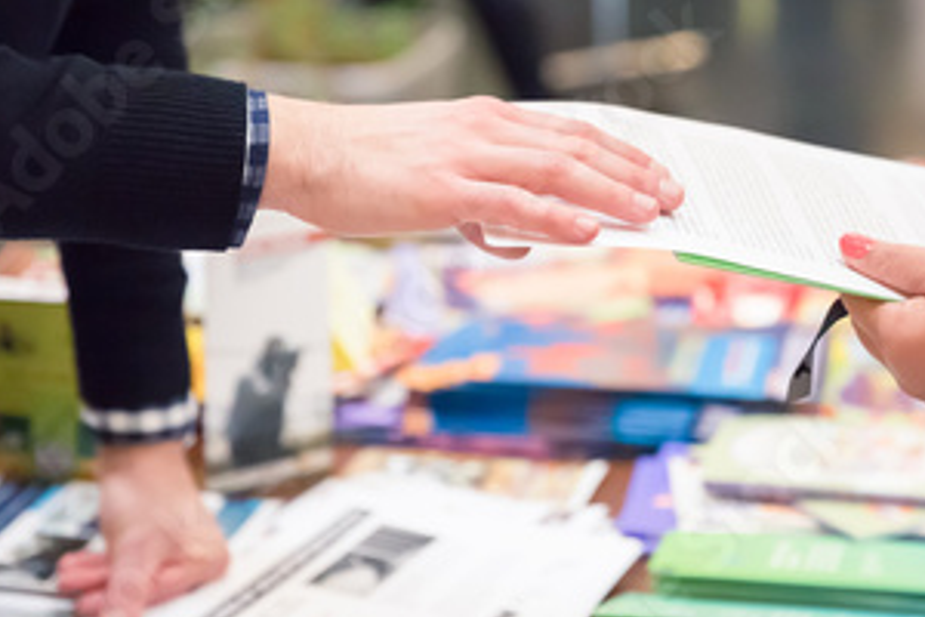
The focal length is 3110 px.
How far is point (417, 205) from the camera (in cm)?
151.5
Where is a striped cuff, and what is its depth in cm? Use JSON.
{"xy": [254, 165], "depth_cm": 150.6}
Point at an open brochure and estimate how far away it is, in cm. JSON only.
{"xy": [793, 202], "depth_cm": 157.3}
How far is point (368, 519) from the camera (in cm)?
181.9
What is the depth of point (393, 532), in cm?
180.4
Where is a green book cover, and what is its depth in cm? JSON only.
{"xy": [827, 569], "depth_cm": 171.0}
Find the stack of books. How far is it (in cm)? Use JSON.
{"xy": [584, 350], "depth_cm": 198.3}
